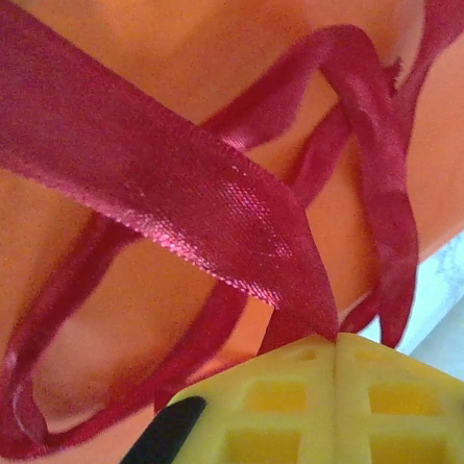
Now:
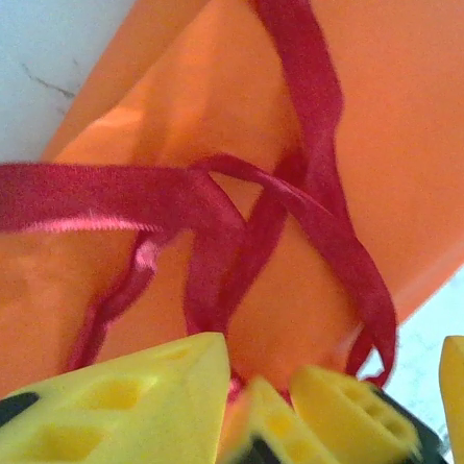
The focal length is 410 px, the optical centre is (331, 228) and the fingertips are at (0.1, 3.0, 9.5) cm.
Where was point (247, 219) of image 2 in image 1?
[308, 137]
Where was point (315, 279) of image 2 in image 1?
[343, 230]
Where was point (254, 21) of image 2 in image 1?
out of view
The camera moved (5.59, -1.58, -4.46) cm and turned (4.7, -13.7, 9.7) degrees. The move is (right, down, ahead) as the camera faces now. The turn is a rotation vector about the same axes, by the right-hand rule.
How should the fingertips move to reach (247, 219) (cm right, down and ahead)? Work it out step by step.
In image 1: (308, 137)
Lens distortion: small
Corrected for the turn = (308, 137) rotated by (-4.7, 13.7, -9.7) degrees = (394, 168)
Parallax in x = 394 − 247 = 147 px
Pixels from centre = 394 − 331 = 63 px
Depth = (focal length × move right − pixels from centre × move ahead) / parallax = (410 × 5.59 − 63 × (-4.46)) / 147 = (2291.9 − (-280.98)) / 147 = 2572.88 / 147 = 17.5 cm
Right of the camera = (x − centre x) × depth / focal length = (247 − 331) × 17.5 / 410 = -3.6 cm
Down from the camera = (y − centre y) × depth / focal length = (219 − 228) × 17.5 / 410 = -0.4 cm
Offset = (right, down, depth) − fingertips = (-3.6, -0.4, 17.5) − (0.1, 3.0, 9.5) = (-3.7, -3.4, 8.0) cm
Between the fingers? no
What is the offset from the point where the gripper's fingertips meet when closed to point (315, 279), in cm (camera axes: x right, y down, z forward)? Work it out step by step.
In image 1: (343, 230)
Lens distortion: small
Corrected for the turn = (343, 230) rotated by (-4.7, 13.7, -9.7) degrees = (447, 254)
Parallax in x = 447 − 315 = 132 px
Pixels from centre = 447 − 331 = 116 px
Depth = (focal length × move right − pixels from centre × move ahead) / parallax = (410 × 5.59 − 116 × (-4.46)) / 132 = (2291.9 − (-517.36)) / 132 = 2809.26 / 132 = 21.3 cm
Right of the camera = (x − centre x) × depth / focal length = (315 − 331) × 21.3 / 410 = -0.8 cm
Down from the camera = (y − centre y) × depth / focal length = (279 − 228) × 21.3 / 410 = 2.6 cm
Offset = (right, down, depth) − fingertips = (-0.8, 2.6, 21.3) − (0.1, 3.0, 9.5) = (-0.9, -0.4, 11.8) cm
Between the fingers? no
